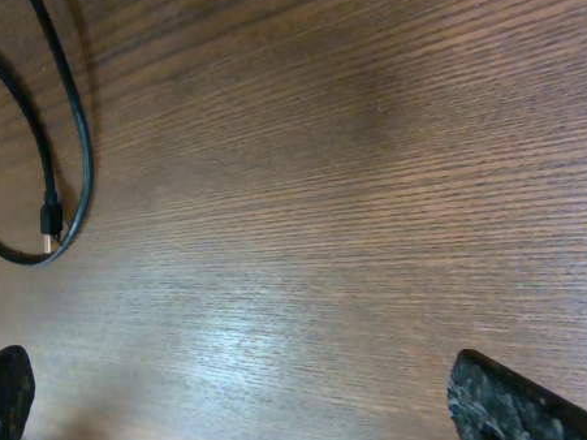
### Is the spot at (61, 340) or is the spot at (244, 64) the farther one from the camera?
the spot at (61, 340)

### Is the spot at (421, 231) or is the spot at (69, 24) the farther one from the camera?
the spot at (69, 24)

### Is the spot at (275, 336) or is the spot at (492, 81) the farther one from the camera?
the spot at (275, 336)

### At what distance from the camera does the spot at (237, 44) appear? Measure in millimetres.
about 173 millimeters

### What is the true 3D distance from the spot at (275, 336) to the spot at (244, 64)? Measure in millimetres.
about 134 millimeters

